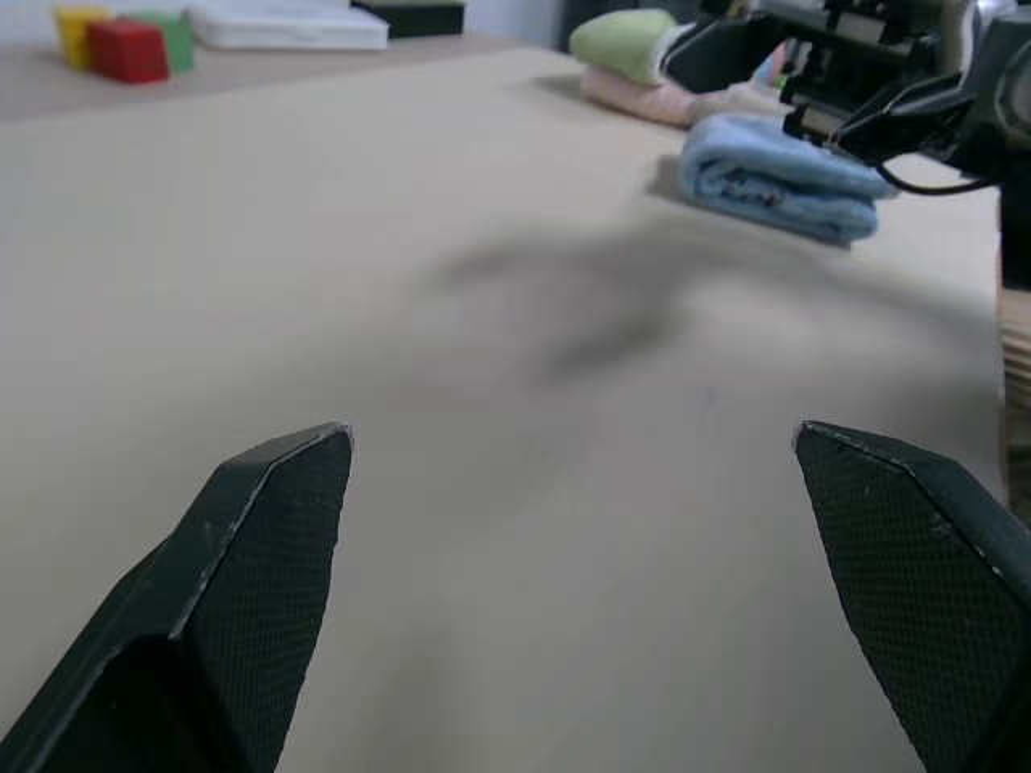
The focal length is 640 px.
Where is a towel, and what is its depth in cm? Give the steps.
Pixel: (743, 168)
Edges: (685, 147), (873, 200)
Size in pixels = sqrt((873 - 685)^2 + (200 - 147)^2) = 195 px
Real size: about 13.7 cm
Distance from the camera = focal length * real size / size in pixels = 640 * 13.7 / 195 = 45.0 cm
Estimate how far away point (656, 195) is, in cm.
47.7
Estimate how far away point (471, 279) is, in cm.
31.5
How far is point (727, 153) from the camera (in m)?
0.450
